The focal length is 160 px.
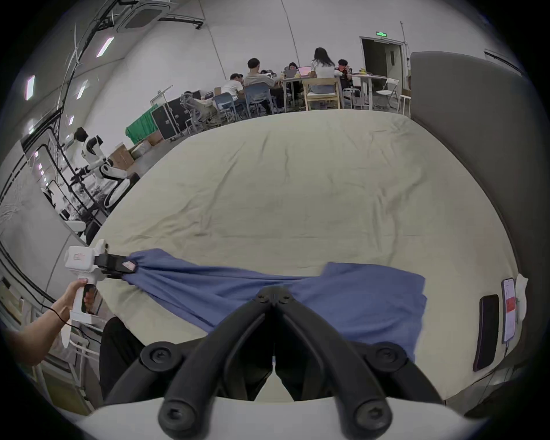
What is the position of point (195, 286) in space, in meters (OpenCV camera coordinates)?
(-0.165, 0.139, 0.301)

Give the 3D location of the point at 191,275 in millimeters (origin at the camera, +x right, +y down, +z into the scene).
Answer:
(-180, 120, 316)

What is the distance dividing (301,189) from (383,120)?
0.83 m

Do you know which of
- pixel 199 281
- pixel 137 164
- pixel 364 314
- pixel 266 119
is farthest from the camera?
pixel 137 164

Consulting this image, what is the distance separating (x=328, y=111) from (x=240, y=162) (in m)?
0.82

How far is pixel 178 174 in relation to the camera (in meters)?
0.75

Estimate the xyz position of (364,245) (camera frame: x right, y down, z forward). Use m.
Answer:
(0.177, 0.050, 0.295)

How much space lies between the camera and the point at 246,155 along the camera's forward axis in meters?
0.67

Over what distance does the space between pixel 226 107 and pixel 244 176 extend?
333.3 centimetres

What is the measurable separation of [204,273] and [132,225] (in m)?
0.54

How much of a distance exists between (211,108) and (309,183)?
13.526 ft

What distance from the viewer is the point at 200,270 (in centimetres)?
32.3

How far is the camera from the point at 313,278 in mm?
274

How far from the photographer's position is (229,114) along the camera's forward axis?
10.560ft

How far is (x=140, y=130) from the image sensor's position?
573.5 centimetres

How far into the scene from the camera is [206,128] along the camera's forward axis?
3511 millimetres

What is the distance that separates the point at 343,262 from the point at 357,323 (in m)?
0.12

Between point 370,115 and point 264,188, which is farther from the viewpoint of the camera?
point 370,115

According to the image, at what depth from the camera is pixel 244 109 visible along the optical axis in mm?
3011

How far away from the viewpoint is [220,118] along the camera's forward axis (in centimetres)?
352.8

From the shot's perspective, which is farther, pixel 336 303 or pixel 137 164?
pixel 137 164

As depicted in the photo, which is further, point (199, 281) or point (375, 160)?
point (375, 160)

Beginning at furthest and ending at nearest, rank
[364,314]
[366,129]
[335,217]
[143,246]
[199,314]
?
[366,129]
[143,246]
[335,217]
[199,314]
[364,314]
